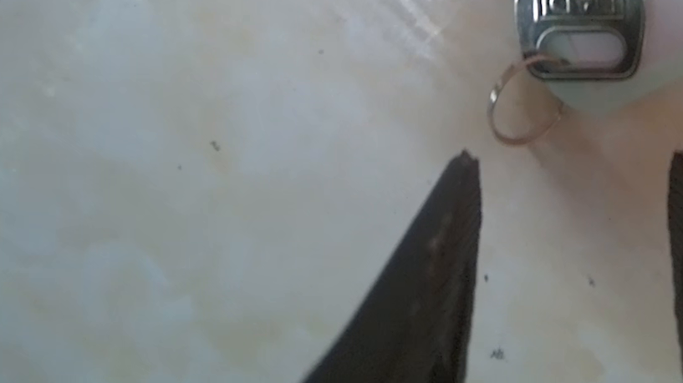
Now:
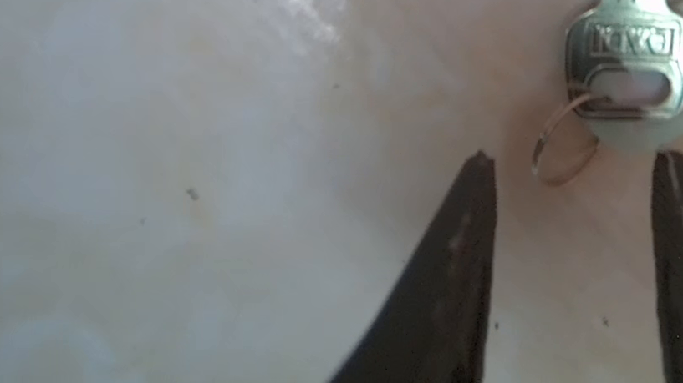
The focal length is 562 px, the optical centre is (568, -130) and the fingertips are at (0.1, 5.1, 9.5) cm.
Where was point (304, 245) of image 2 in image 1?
[310, 193]
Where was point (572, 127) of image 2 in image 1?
[530, 88]
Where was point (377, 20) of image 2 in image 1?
out of view
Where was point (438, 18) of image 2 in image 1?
out of view
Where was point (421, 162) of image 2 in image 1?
[397, 120]
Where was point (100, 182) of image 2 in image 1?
[144, 134]
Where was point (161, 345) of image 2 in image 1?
[206, 273]
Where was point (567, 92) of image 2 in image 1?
[521, 54]
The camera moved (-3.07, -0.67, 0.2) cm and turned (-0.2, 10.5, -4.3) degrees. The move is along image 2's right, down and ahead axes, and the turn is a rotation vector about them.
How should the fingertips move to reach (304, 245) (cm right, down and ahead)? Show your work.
Same point in image 1: (310, 193)
Lens distortion: small
Without the rotation = (310, 193) rotated by (0.2, -10.5, 4.3) degrees = (145, 201)
Disparity in x = 145 - 304 = -159 px
Pixels from centre = 145 - 568 = -423 px
Depth = (focal length * move right - pixels from centre * move ahead) / disparity = (562 * (-3.07) - (-423) * 0.2) / (-159) = (-1725.34 - (-84.6)) / (-159) = -1640.74 / (-159) = 10.3 cm
Right of the camera: about -4.9 cm
Down from the camera: about 6.4 cm
From the fingertips = (right, down, depth) - fingertips = (-4.9, 6.4, 10.3) - (0.1, 5.1, 9.5) = (-5.0, 1.3, 0.8) cm
Between the fingers? maybe
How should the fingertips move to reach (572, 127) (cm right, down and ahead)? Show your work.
Same point in image 1: (530, 88)
Lens distortion: small
Without the rotation = (530, 88) rotated by (0.2, -10.5, 4.3) degrees = (407, 85)
Disparity in x = 407 - 572 = -165 px
Pixels from centre = 407 - 568 = -161 px
Depth = (focal length * move right - pixels from centre * move ahead) / disparity = (562 * (-3.07) - (-161) * 0.2) / (-165) = (-1725.34 - (-32.2)) / (-165) = -1693.14 / (-165) = 10.3 cm
Right of the camera: about 0.1 cm
Down from the camera: about 4.4 cm
From the fingertips = (right, down, depth) - fingertips = (0.1, 4.4, 10.3) - (0.1, 5.1, 9.5) = (0.0, -0.7, 0.8) cm
Between the fingers? maybe
